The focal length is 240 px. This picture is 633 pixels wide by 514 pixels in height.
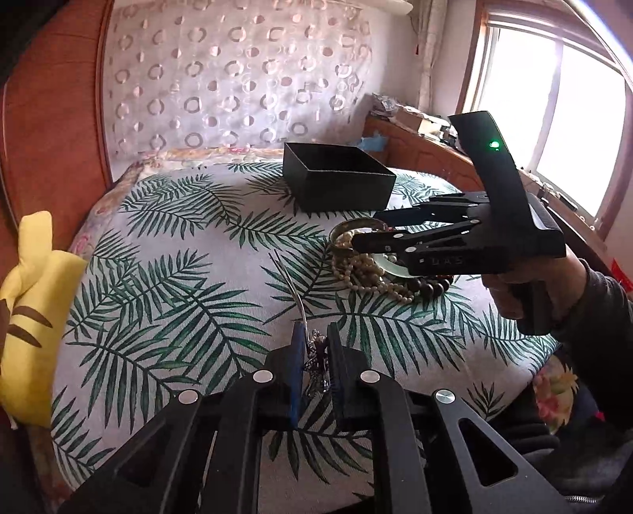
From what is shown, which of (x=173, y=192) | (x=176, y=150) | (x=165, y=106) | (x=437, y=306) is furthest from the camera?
(x=165, y=106)

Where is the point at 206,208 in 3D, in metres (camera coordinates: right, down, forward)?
(-0.140, -0.078, 0.282)

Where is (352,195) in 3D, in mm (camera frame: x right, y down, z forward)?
(47, -94, 301)

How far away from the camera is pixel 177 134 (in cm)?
157.4

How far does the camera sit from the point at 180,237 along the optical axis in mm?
236

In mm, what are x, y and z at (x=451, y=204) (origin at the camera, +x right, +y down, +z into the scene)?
(127, -61, 199)

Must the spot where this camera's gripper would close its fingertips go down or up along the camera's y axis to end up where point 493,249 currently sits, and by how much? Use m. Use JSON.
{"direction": "up", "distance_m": 0.047}

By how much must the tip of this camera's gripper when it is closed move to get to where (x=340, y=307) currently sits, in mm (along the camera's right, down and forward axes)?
(21, -3, 71)

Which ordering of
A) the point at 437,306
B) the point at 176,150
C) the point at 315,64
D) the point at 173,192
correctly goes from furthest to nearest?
the point at 315,64 → the point at 176,150 → the point at 173,192 → the point at 437,306

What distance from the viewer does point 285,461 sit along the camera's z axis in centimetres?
10.9

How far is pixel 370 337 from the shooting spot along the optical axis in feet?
0.602

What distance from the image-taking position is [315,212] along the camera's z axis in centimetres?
30.6

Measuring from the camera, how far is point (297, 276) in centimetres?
22.0

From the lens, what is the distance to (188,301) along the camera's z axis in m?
0.181

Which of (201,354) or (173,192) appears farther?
(173,192)

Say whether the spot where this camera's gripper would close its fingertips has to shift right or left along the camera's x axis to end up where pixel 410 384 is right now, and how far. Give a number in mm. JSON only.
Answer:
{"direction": "right", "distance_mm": 70}

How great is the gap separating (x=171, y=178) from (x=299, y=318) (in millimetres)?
340

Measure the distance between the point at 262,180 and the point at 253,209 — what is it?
0.304ft

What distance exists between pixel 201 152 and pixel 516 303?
1520 millimetres

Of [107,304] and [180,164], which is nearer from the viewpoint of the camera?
[107,304]

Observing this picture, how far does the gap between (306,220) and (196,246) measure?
5.21 inches

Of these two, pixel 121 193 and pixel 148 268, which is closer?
pixel 148 268

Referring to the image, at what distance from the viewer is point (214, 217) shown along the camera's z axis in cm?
26.9

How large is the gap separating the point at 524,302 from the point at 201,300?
280 millimetres

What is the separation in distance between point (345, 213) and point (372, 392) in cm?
27.2

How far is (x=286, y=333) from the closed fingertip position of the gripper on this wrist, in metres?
0.052

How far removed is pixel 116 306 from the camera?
15.9 centimetres
